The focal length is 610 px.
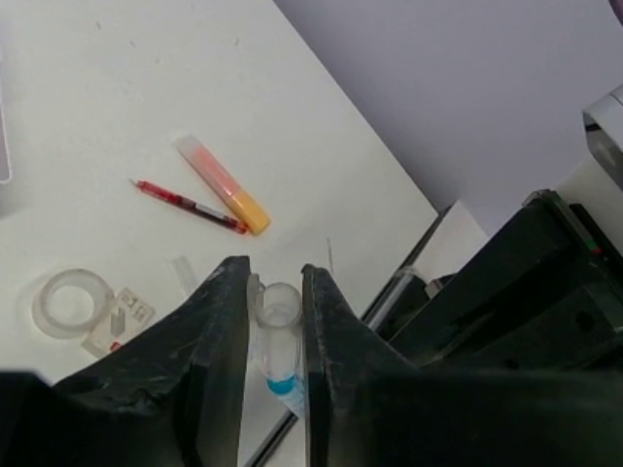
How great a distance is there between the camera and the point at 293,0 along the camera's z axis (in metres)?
0.84

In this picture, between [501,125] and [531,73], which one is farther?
[501,125]

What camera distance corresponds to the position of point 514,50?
0.73 meters

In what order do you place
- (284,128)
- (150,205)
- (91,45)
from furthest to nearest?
(284,128)
(91,45)
(150,205)

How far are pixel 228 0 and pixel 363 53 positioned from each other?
0.651 feet

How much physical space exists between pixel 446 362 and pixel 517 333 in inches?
1.45

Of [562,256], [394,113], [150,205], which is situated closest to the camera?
[562,256]

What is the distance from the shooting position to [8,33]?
0.52 metres

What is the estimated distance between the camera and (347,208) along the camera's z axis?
718mm

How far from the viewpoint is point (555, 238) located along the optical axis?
22.2cm

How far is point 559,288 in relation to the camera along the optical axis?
0.23m

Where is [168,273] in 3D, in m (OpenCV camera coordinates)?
(-0.123, 0.034, 0.520)

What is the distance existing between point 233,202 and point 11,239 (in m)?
0.21

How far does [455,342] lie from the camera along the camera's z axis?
254 mm

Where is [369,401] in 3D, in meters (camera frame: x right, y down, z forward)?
(0.003, 0.009, 0.034)

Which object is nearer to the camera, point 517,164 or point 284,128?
point 284,128

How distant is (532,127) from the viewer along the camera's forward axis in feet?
2.51

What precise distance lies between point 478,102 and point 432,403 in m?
0.80

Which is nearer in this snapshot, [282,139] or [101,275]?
[101,275]

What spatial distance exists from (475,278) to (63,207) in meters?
0.36

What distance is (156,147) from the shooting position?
1.871ft

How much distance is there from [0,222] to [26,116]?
0.10 m

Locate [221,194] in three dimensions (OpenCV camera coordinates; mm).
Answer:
(-88, -38, 590)
